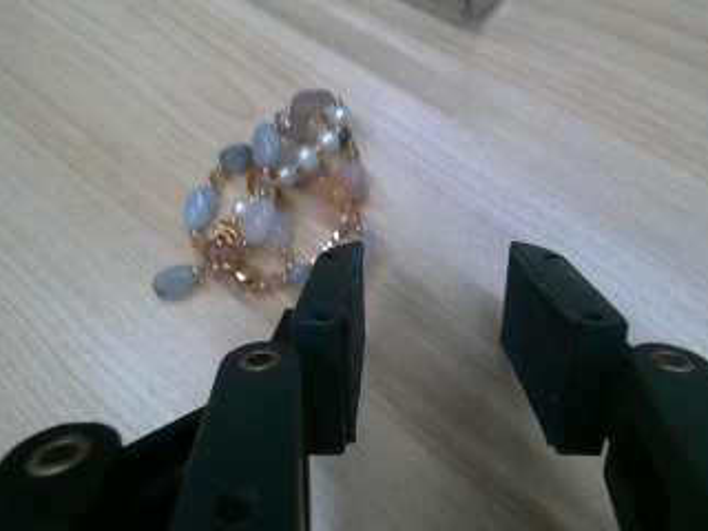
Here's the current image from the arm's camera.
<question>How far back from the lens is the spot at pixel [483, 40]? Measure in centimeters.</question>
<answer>Roughly 13.7 cm.</answer>
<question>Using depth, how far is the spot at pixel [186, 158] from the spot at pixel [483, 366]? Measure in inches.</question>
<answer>Roughly 3.9 in.</answer>
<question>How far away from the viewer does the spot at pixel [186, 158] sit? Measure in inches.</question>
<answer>Roughly 5.5 in.</answer>
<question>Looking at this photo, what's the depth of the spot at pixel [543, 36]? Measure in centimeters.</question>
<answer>Roughly 13.5 cm.</answer>
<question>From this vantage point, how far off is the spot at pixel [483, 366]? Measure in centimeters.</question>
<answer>Roughly 10.7 cm.</answer>
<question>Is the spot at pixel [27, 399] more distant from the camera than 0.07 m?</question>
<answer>Yes.</answer>
